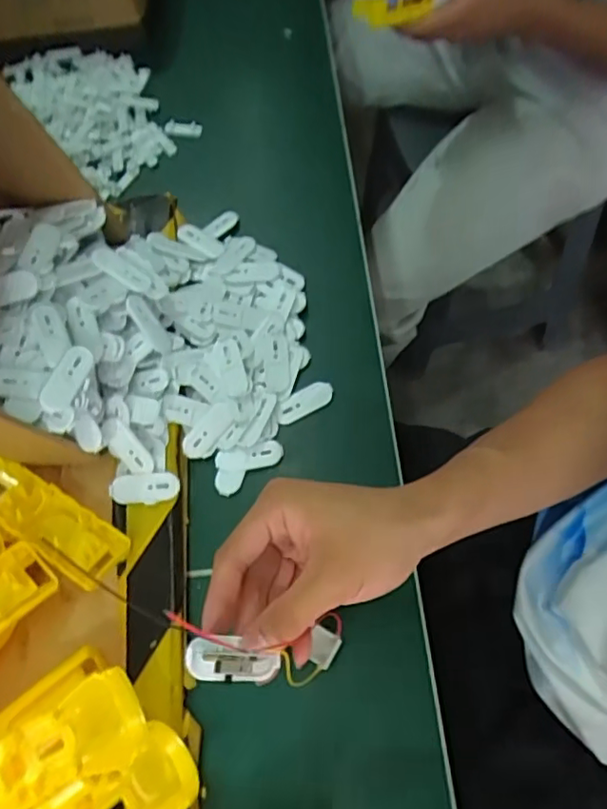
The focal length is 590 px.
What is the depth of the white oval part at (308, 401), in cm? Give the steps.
Edges: (277, 417), (332, 387)
True size: about 4.9 cm
Size in the image = sqrt((332 - 277)^2 + (417 - 387)^2) = 63 px
Distance = focal length * true size / size in the image = 590 * 4.9 / 63 = 45.9 cm
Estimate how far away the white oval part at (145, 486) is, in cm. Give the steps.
Edges: (110, 491), (180, 487)
True size: about 5.1 cm
Size in the image = sqrt((180 - 110)^2 + (491 - 487)^2) = 70 px
Distance = focal length * true size / size in the image = 590 * 5.1 / 70 = 43.0 cm
